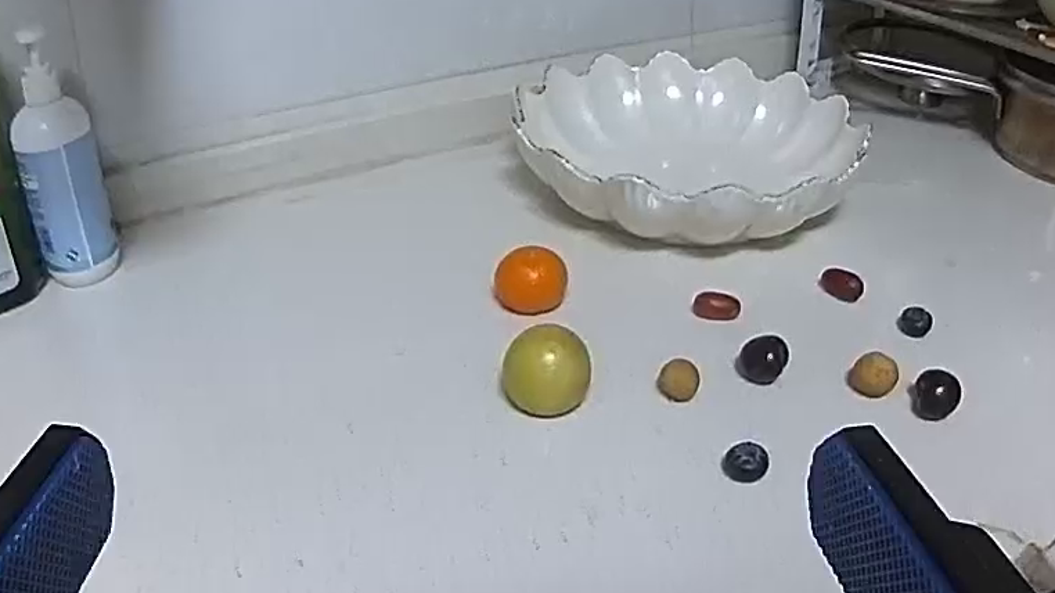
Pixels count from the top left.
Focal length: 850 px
Grasp planning: width of the yellow-green fruit at (550,363)? Write numbers in words. Answer: forty-seven millimetres
From where the camera stands, is the yellow-green fruit at (550,363) or the white scalloped bowl closer? Answer: the yellow-green fruit
How far is the yellow-green fruit at (550,363) located from the white scalloped bowl at (665,151)? Write numbers in words. Answer: three hundred forty-one millimetres
